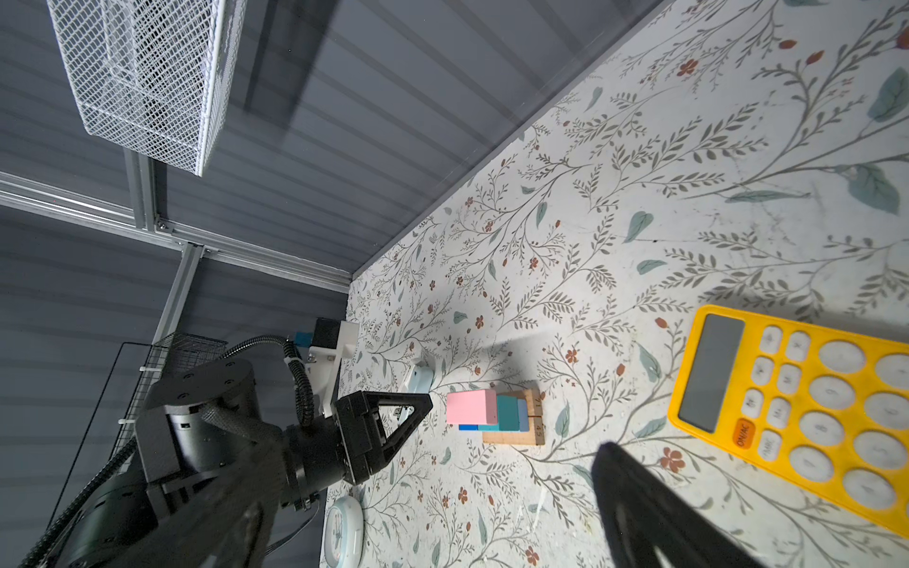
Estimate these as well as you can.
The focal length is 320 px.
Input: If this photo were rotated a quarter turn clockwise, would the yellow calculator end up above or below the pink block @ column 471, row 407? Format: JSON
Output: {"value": "below"}
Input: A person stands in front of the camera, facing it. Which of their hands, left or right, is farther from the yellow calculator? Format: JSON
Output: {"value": "right"}
